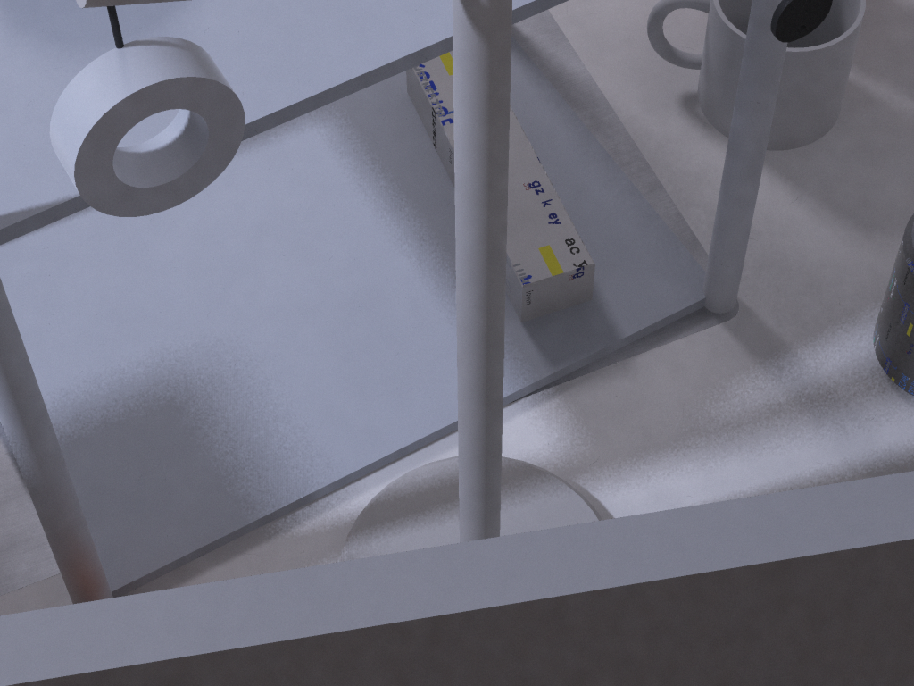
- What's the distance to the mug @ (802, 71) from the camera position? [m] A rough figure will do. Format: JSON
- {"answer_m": 1.10}
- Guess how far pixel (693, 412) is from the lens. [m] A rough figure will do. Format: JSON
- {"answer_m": 1.05}
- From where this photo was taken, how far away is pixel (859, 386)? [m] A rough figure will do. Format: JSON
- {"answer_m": 1.06}
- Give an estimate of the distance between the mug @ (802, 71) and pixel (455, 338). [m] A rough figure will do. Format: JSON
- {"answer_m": 0.26}
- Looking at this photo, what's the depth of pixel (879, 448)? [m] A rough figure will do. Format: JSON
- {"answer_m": 1.03}
